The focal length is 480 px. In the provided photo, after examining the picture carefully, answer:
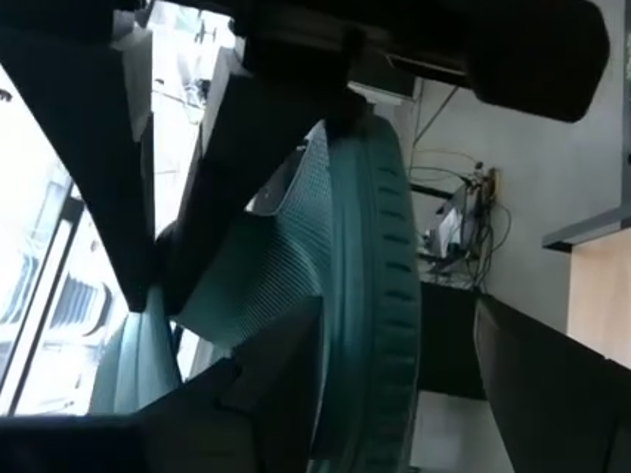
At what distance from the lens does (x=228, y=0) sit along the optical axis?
10.4 cm

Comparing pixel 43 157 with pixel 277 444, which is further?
pixel 43 157

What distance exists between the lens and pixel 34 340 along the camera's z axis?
248.2cm

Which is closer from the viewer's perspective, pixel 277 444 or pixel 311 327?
pixel 277 444

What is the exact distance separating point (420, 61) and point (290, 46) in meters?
0.04

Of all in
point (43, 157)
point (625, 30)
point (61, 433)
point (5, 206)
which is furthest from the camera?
point (43, 157)

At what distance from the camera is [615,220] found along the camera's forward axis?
13.85 inches

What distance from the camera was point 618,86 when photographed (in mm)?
1973

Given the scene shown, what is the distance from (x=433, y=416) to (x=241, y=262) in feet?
11.24

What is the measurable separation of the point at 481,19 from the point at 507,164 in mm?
3082

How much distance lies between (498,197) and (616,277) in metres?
2.74

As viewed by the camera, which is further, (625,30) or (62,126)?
(625,30)

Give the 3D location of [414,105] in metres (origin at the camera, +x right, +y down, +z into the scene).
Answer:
(1.114, -1.462, 5.263)

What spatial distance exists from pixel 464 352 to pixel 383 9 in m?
2.71

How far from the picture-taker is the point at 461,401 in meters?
2.86

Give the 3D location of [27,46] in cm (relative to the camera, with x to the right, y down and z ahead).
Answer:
(-4.8, -3.2, 8.4)

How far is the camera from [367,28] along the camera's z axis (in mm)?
110

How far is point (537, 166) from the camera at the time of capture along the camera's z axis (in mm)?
2536

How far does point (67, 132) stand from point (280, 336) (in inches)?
2.21

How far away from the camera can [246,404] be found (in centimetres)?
6.2

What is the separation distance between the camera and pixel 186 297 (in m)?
0.14

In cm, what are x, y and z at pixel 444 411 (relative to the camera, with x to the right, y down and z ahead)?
(85.0, 115.4, 308.9)

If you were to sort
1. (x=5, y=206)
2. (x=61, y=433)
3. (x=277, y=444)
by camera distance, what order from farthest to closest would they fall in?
(x=5, y=206)
(x=277, y=444)
(x=61, y=433)
